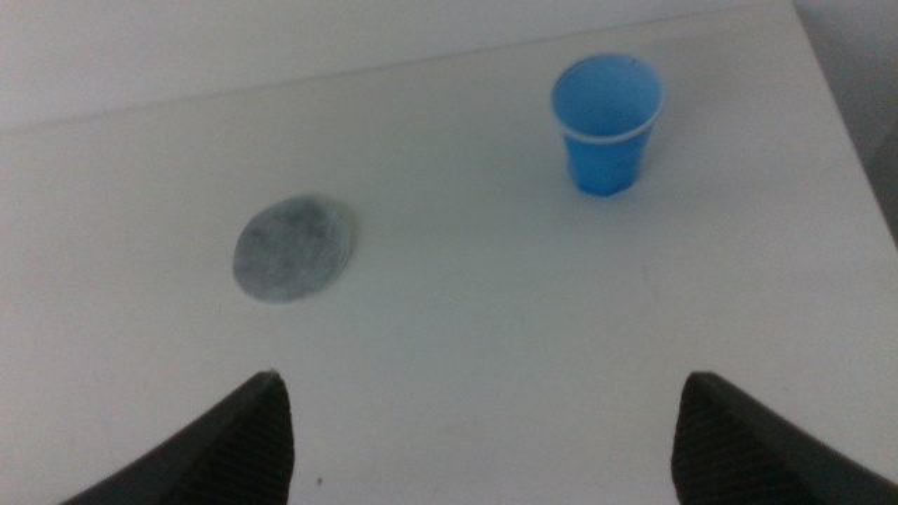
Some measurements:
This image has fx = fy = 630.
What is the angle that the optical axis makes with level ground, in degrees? 56
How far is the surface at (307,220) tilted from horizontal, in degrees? 2
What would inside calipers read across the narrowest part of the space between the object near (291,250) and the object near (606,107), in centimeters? 16.3
